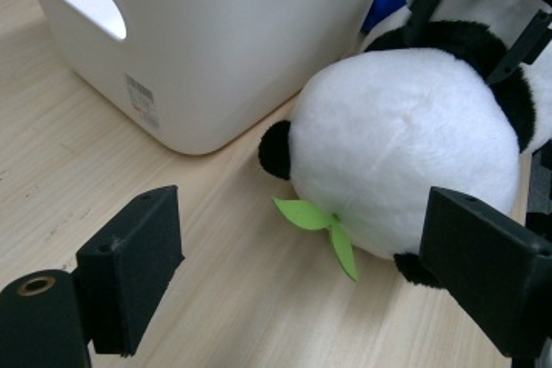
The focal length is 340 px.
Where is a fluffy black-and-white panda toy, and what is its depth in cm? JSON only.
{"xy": [402, 127], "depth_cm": 16.6}
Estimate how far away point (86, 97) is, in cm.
26.9
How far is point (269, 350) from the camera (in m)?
0.191
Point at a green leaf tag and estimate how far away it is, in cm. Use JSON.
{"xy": [300, 211], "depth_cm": 18.6}
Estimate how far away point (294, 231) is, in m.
0.235
